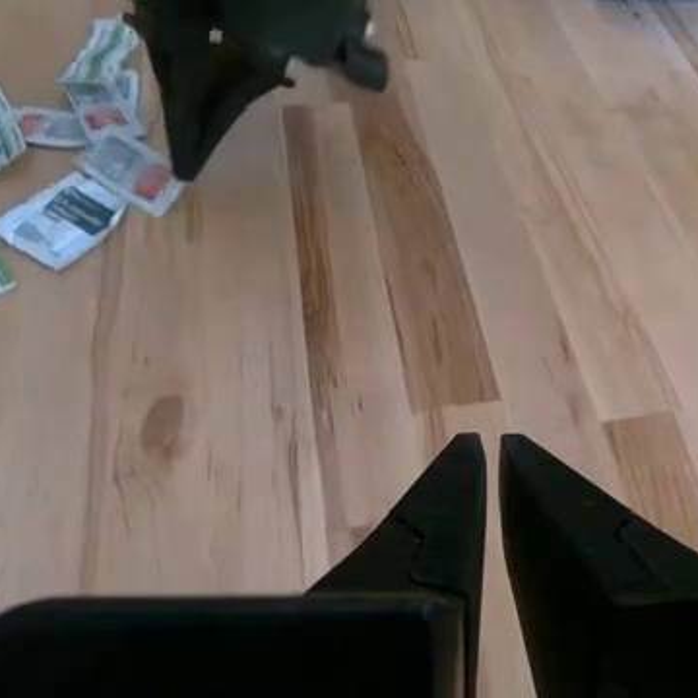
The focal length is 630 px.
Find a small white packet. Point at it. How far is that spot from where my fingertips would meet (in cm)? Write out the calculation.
Where the fingertips would meet: at (499, 454), depth: about 10.9 cm
Small white packet: at (59, 225), depth: about 32.5 cm
Ahead = object depth - fingertip depth = 32.5 - 10.9 = 21.6 cm
Right of the fingertips: about -20.9 cm
Down from the fingertips: about -8.2 cm
Distance = sqrt(ahead^2 + right^2 + down^2) = sqrt(21.6^2 + (-20.9)^2 + (-8.2)^2) = 31.2 cm
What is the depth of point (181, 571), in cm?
24.1
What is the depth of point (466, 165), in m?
0.389
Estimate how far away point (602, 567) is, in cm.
6.2
